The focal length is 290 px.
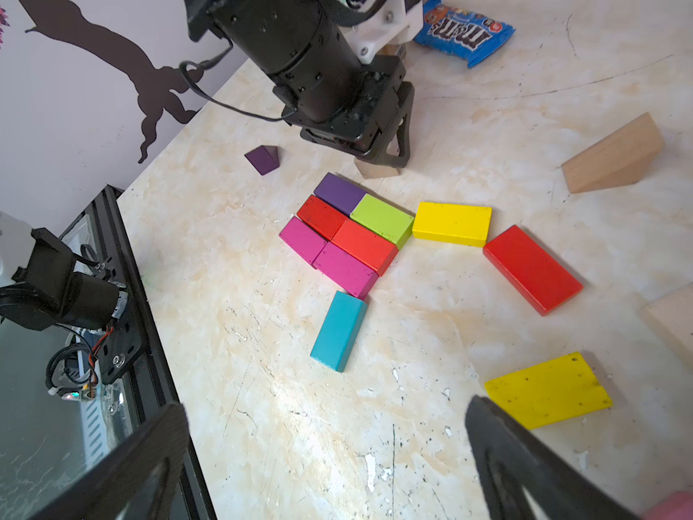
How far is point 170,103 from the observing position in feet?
1.877

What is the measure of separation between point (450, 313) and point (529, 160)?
151 millimetres

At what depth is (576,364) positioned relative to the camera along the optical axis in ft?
0.652

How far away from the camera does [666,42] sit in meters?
0.272

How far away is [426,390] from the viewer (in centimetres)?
23.6

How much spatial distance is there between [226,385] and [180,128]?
55.5 centimetres

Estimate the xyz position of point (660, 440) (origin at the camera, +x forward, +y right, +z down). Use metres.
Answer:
(0.186, 0.180, 0.097)

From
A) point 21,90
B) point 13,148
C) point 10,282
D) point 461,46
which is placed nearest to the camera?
point 10,282

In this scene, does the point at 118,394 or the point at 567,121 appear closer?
the point at 567,121

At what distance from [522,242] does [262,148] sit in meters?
0.302

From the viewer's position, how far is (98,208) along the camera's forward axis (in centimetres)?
55.1

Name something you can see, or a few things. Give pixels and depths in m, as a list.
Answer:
- loose red block [532, 269]: 0.227 m
- teal block [338, 331]: 0.262 m
- tan wedge [612, 154]: 0.229 m
- purple triangle [262, 158]: 0.379 m
- yellow block [451, 223]: 0.263 m
- purple block [340, 193]: 0.320 m

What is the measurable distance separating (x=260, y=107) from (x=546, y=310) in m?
0.467

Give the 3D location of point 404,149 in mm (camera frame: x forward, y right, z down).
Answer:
(291, 56, -103)

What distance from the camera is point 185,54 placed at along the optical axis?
54.5 cm

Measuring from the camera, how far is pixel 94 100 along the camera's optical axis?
0.494m

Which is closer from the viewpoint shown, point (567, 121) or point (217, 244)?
point (567, 121)

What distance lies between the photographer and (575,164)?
251 millimetres
